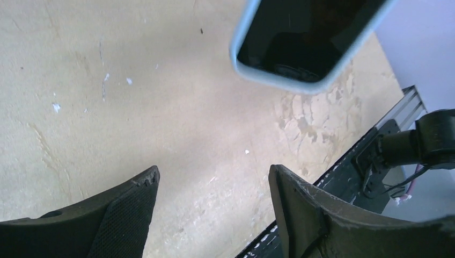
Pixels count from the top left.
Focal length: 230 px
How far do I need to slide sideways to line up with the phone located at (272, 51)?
32 mm right
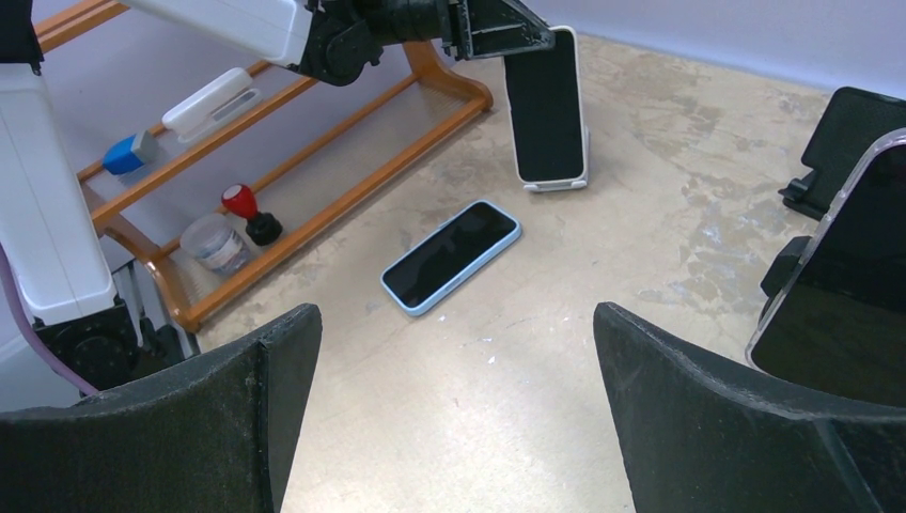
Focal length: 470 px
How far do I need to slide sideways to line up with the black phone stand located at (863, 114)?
311 mm right
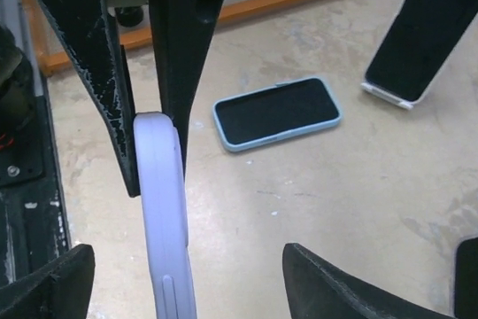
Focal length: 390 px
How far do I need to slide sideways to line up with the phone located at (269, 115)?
98 mm right
